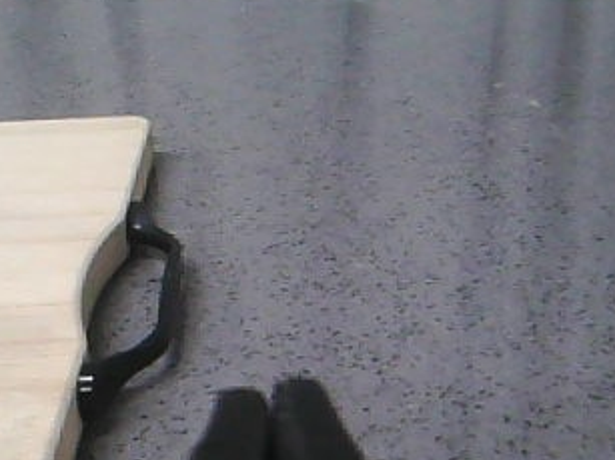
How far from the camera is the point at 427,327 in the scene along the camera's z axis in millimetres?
303

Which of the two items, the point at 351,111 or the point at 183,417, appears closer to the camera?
the point at 183,417

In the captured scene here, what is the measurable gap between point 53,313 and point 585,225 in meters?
0.194

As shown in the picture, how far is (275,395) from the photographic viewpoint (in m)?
0.112

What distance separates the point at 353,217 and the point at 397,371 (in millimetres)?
101

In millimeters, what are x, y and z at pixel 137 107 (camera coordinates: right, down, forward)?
(-87, -63, 495)

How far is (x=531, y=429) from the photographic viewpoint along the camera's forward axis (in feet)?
0.849

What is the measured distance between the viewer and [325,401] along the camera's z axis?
11.2 cm

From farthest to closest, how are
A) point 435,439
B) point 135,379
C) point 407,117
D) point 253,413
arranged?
1. point 407,117
2. point 135,379
3. point 435,439
4. point 253,413

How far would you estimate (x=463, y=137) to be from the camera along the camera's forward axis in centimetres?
44.3

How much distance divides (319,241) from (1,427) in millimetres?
151

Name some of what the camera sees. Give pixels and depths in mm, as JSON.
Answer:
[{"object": "black handle", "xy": [171, 295], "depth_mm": 305}]

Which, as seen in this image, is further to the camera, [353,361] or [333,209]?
[333,209]

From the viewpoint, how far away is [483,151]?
1.402ft

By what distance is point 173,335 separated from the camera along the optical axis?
289 mm

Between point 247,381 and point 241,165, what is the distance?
0.160 meters

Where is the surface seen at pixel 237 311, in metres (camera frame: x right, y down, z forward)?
(-0.022, 0.026, 0.314)

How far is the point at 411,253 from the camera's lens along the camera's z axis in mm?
345
